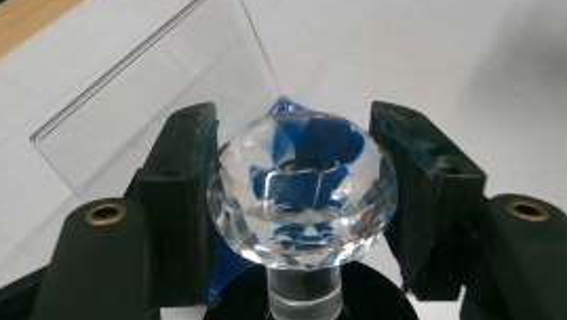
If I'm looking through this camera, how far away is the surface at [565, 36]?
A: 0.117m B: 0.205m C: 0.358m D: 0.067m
C
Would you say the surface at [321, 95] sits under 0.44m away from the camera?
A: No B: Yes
B
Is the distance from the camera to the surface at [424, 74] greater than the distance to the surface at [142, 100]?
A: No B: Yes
B
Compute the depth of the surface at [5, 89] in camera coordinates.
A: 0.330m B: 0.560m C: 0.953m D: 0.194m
A
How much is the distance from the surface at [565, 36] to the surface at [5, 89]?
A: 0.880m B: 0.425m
B
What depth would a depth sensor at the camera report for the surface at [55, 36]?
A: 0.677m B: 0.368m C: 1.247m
B
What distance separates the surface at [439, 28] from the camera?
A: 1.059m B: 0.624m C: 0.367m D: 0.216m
C
